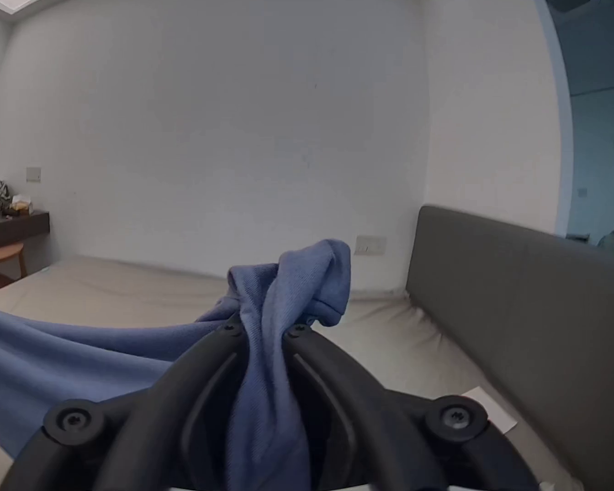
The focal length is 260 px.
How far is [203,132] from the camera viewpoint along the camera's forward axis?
1.133 metres

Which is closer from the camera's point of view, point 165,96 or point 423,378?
point 423,378

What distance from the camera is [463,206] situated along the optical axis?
105.6 centimetres

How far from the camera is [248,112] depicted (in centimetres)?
114.1

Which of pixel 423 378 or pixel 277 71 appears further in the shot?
pixel 277 71

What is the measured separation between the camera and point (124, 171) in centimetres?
111.9

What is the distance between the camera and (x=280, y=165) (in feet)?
4.047

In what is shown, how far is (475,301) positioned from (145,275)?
150.1 centimetres

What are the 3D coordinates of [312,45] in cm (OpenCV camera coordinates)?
(6.8, -103.0, 108.7)

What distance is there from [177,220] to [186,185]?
194 millimetres

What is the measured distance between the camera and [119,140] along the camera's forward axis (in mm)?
1069

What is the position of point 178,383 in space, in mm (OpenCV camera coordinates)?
(-35, 41, 63)

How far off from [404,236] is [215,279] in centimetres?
105.4

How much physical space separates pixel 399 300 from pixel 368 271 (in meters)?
0.239

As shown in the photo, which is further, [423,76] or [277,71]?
[423,76]

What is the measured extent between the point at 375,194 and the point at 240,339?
134.1 centimetres

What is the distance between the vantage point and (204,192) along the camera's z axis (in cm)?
121.5

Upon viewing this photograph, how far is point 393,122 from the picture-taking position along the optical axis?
1.253 m

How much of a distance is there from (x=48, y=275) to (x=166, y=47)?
1.389m

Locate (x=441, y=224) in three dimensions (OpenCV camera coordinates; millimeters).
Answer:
(643, -79, 1141)

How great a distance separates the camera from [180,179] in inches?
46.39
